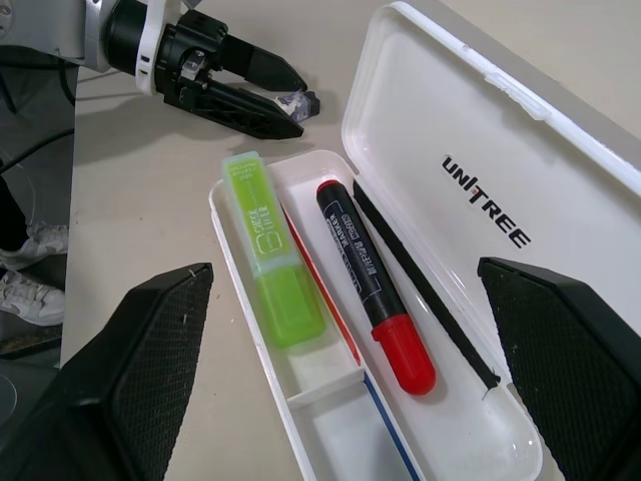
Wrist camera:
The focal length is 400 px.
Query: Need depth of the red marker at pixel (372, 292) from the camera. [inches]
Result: 7.5 inches
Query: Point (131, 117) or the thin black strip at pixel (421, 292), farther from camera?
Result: point (131, 117)
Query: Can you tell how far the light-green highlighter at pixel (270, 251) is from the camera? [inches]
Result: 8.0 inches
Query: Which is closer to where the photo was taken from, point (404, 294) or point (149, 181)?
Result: point (404, 294)
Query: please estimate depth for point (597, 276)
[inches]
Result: 5.5 inches
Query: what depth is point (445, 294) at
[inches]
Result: 8.1 inches
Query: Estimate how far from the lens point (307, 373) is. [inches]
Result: 7.2 inches
